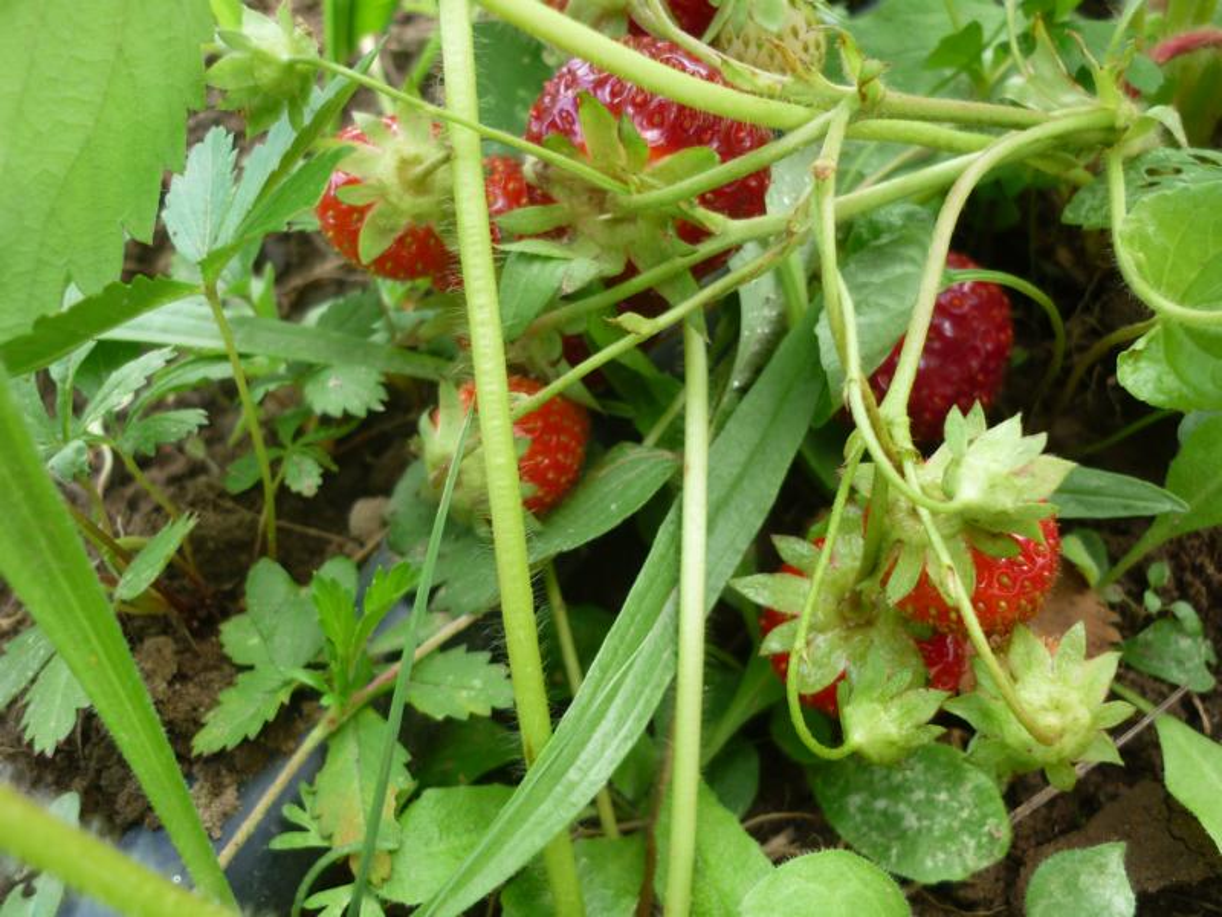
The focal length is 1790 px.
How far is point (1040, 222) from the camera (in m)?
0.294
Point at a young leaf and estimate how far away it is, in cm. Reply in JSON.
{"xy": [917, 813], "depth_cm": 22.9}
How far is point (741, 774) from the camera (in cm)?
24.7
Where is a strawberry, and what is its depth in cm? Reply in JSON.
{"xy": [657, 139], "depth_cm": 23.4}
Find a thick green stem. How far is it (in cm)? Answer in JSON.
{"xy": [943, 248], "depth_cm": 22.0}
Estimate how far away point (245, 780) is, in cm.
23.9
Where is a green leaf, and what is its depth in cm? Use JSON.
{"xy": [272, 340], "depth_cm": 26.6}
